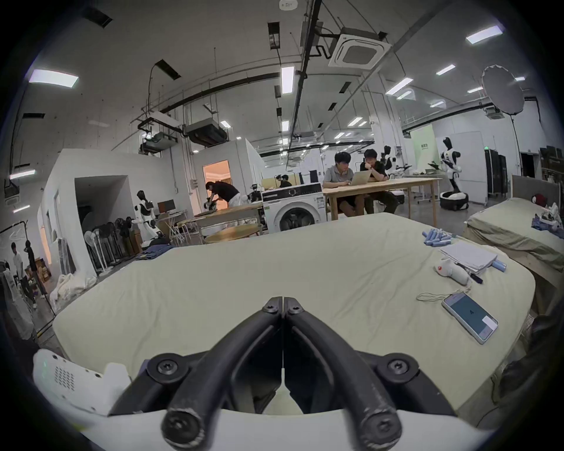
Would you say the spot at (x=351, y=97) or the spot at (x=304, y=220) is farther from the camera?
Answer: spot at (x=351, y=97)
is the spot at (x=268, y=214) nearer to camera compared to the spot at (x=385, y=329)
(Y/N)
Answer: N
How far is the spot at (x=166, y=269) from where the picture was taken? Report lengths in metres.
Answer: 0.75
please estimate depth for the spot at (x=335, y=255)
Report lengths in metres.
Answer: 0.62
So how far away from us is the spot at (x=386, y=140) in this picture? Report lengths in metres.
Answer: 5.09
